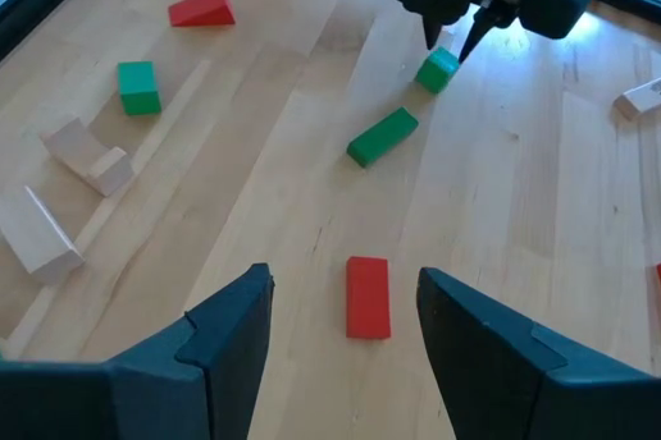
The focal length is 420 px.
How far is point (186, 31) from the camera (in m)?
0.422
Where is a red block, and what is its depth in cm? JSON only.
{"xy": [367, 297], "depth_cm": 32.0}
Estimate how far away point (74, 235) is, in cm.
30.9
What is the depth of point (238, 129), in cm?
37.9
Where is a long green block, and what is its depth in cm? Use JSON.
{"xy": [381, 134], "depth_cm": 39.2}
